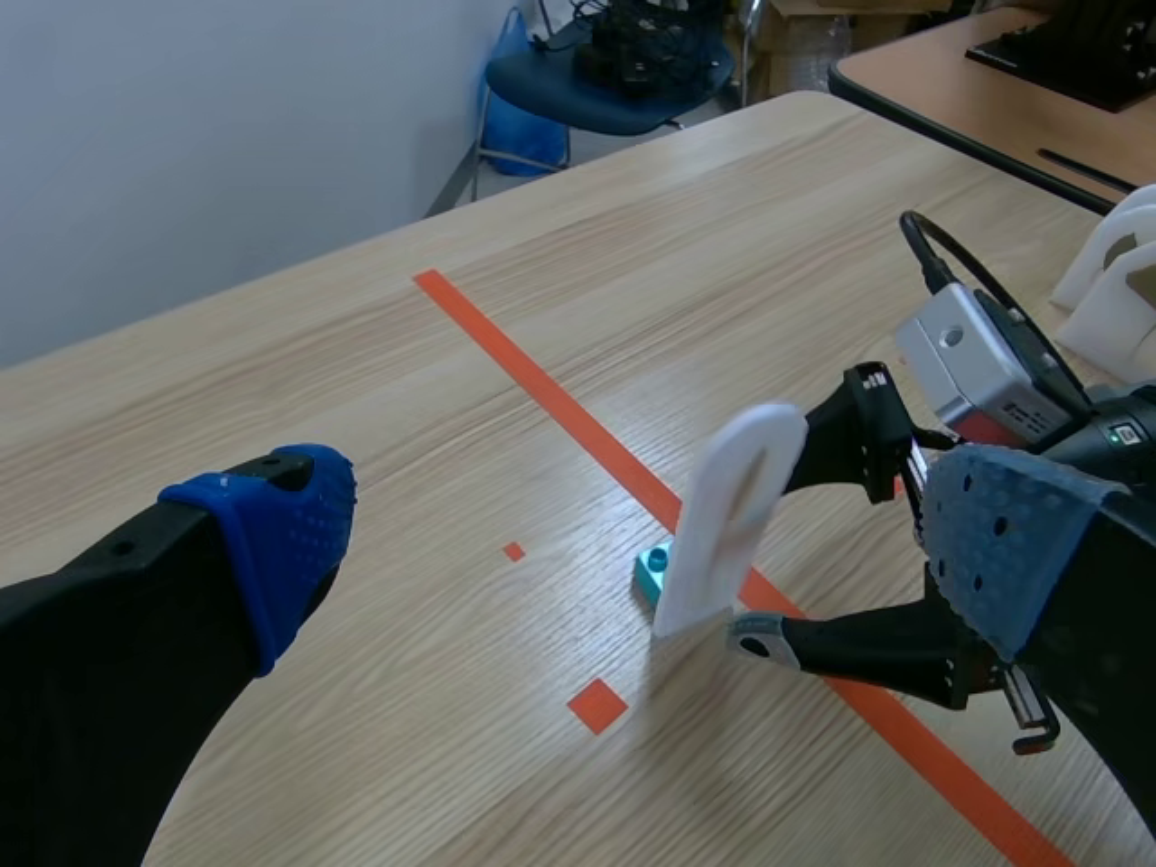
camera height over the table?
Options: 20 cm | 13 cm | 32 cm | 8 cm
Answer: 32 cm
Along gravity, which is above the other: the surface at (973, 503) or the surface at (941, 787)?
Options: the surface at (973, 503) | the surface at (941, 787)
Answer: the surface at (973, 503)
